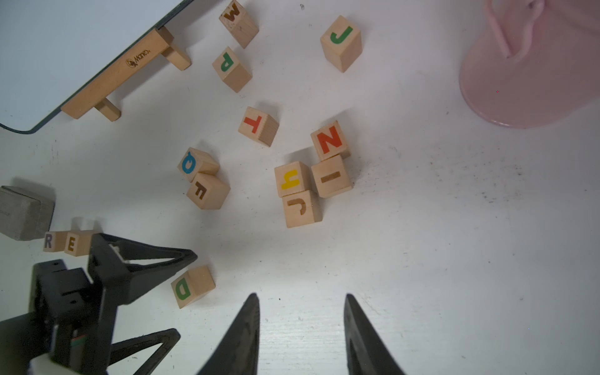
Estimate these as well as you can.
how to center the jaws on the pink cup? left or right, up or down, how much Answer: Right: 185 mm; up: 90 mm
Quick check: fingertips to the pink cup, along the approach axis, how far? Answer: 132 mm
how to center the jaws on the wooden block at x=340, y=39? left or right, up or down, how much Answer: Right: 36 mm; up: 116 mm
camera to the light-wood letter block at x=234, y=74 distance pls Answer: 253 mm
What left-right and up-down translation of the end effector aligns it with the light-wood letter block at x=234, y=74, leaving depth alone? Answer: Left: 83 mm; up: 87 mm
Along the approach direction, how far must the gripper still advance to reach the wooden block at x=340, y=39? Answer: 183 mm
